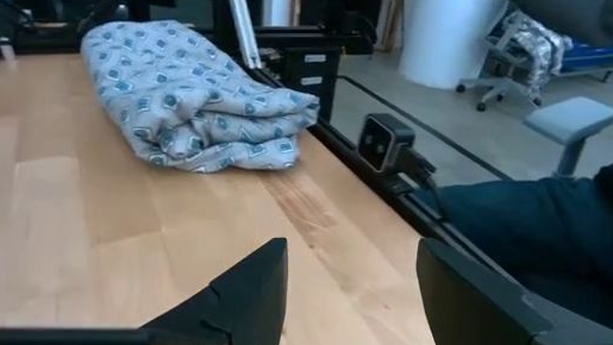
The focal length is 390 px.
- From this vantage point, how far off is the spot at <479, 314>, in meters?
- Somewhere near 0.072 meters.
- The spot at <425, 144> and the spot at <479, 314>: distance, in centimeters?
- About 228.6 centimeters apart.
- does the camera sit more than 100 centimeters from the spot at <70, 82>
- no
